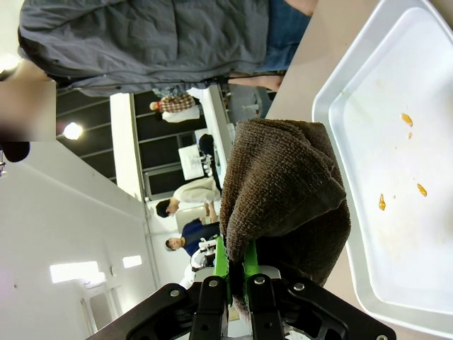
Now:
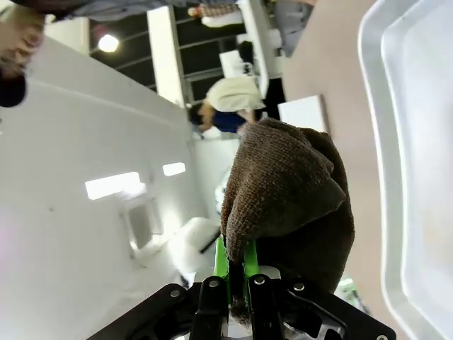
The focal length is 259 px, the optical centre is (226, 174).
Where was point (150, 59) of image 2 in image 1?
[111, 151]
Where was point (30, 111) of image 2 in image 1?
[0, 183]
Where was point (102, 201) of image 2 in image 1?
[64, 286]
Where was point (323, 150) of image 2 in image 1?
on the gripper
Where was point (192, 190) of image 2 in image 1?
[151, 284]
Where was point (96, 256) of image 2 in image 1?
out of view
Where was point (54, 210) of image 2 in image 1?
[17, 287]
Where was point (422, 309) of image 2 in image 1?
[398, 300]
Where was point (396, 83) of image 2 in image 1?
[341, 141]
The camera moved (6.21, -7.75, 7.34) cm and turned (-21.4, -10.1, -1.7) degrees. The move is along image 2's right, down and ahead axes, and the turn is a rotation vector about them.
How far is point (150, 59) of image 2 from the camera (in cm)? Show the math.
Same point in image 1: (111, 151)
Lens distortion: too large to triangulate
Depth ≈ 507.5 cm
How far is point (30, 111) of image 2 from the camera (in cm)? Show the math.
Same point in image 1: (0, 183)
Lens distortion: too large to triangulate
Depth ≈ 159.6 cm
